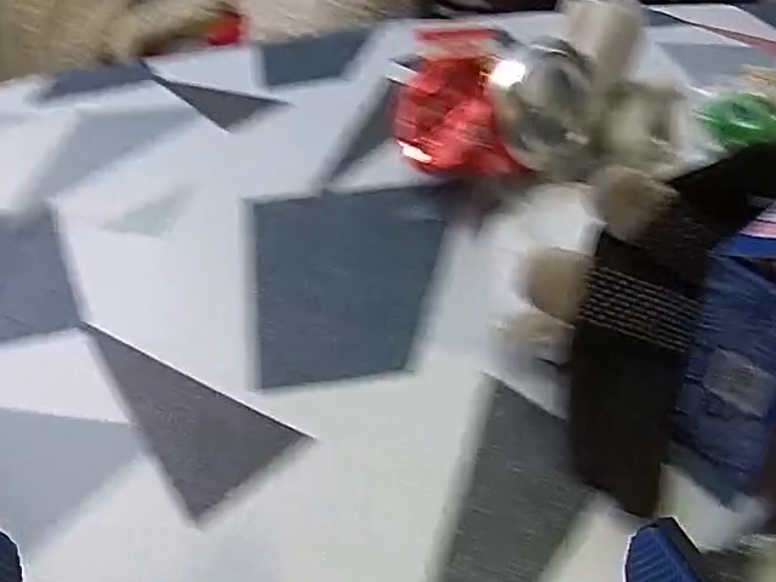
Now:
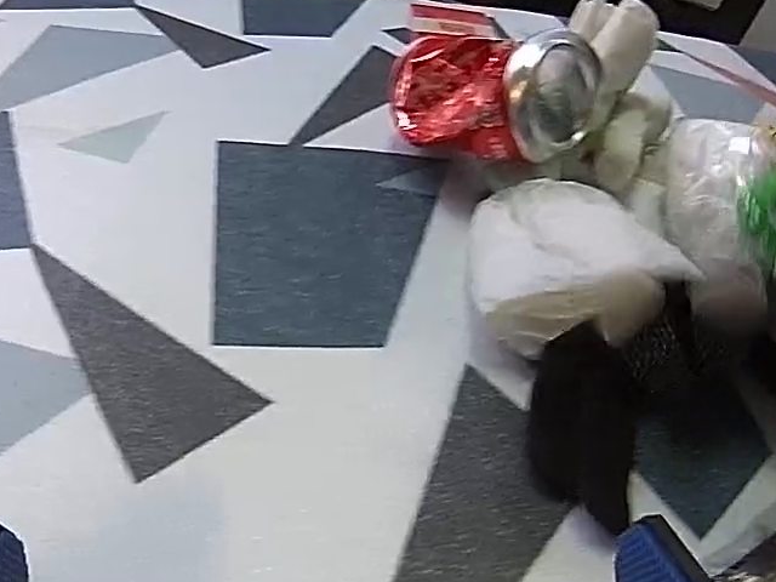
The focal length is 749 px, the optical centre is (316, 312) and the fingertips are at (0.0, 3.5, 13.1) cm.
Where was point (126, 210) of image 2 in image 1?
[166, 279]
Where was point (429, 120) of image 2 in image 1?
[434, 146]
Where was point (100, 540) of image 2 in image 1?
[164, 581]
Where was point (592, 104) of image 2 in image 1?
[584, 104]
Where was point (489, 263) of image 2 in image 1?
[499, 279]
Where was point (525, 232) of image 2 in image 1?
[532, 242]
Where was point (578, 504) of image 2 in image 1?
[608, 494]
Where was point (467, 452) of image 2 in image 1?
[494, 459]
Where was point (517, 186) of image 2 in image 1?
[524, 195]
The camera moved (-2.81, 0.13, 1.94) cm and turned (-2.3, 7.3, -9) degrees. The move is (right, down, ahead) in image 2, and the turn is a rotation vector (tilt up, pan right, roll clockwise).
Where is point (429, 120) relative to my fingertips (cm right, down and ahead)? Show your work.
Match in image 1: (434, 146)
Lens distortion: small
With the camera's turn undone = (434, 146) rotated by (2.3, -7.3, 9) degrees = (365, 130)
Parallax in x = 365 - 429 = -64 px
Pixels from centre = 365 - 316 = 49 px
Depth = (focal length · move right - pixels from centre · move ahead) / parallax = (749 · (-2.81) - 49 · 1.94) / (-64) = (-2104.69 - 95.06) / (-64) = -2199.75 / (-64) = 34.4 cm
Right of the camera ≈ 5.4 cm
Down from the camera ≈ -9.1 cm
Offset = (right, down, depth) - fingertips = (5.4, -9.1, 34.4) - (0.0, 3.5, 13.1) = (5.4, -12.6, 21.3) cm
Would closing now pinch that exact spot? no
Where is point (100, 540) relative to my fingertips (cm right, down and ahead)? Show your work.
Match in image 1: (164, 581)
Lens distortion: significant, but it mostly cancels in the depth
With the camera's turn undone = (164, 581) rotated by (2.3, -7.3, 9) degrees = (25, 522)
Parallax in x = 25 - 100 = -75 px
Pixels from centre = 25 - 316 = -291 px
Depth = (focal length · move right - pixels from centre · move ahead) / parallax = (749 · (-2.81) - (-291) · 1.94) / (-75) = (-2104.69 - (-564.54)) / (-75) = -1540.15 / (-75) = 20.5 cm
Right of the camera ≈ -6.3 cm
Down from the camera ≈ 6.6 cm
Offset = (right, down, depth) - fingertips = (-6.3, 6.6, 20.5) - (0.0, 3.5, 13.1) = (-6.3, 3.1, 7.4) cm
Would closing now pinch that exact spot? no
